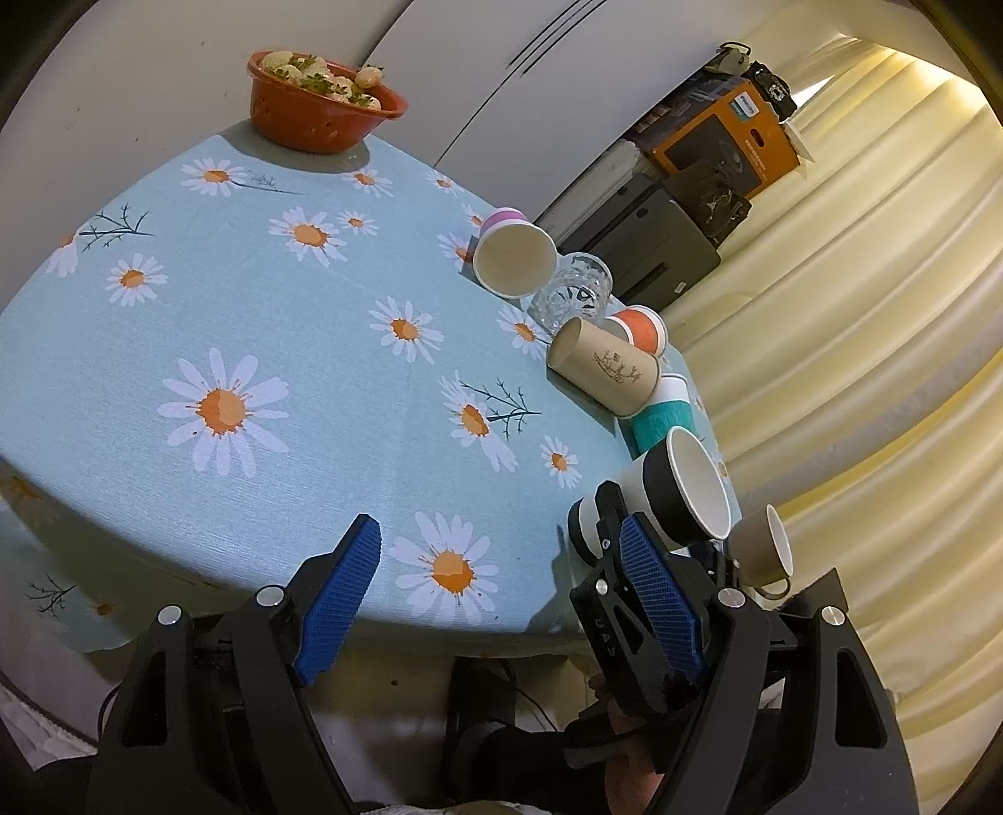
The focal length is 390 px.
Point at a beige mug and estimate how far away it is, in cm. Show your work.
Pixel: (614, 372)
Opposite edges: (587, 393), (619, 337)
Size in the image = sqrt((619 - 587)^2 + (393 - 337)^2) = 64 px
Physical size ≈ 5.6 cm
Distance from the camera = focal length * physical size / size in the image = 390 * 5.6 / 64 = 34.1 cm
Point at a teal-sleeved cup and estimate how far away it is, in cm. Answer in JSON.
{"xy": [666, 411], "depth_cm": 33.8}
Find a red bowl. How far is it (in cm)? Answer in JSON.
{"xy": [294, 117], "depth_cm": 22.3}
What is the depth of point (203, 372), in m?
0.14
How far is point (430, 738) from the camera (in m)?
0.43
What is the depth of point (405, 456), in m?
0.20
